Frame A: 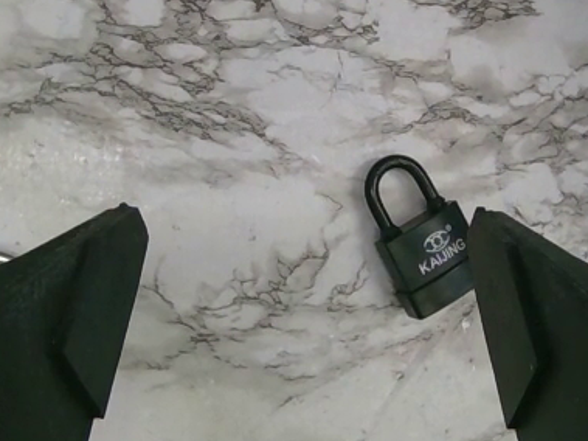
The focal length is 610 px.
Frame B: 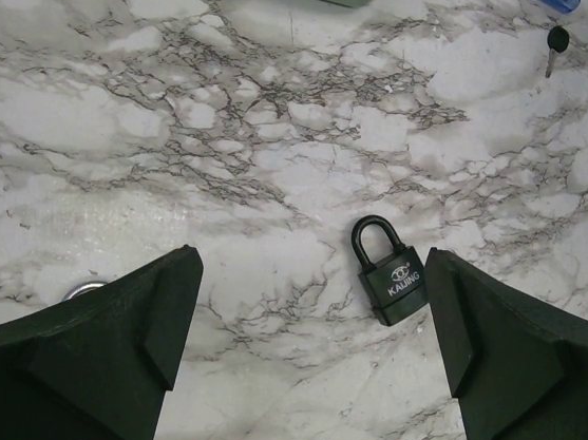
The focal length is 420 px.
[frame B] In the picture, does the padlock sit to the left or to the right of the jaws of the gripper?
Right.
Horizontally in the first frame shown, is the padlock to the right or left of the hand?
Right.
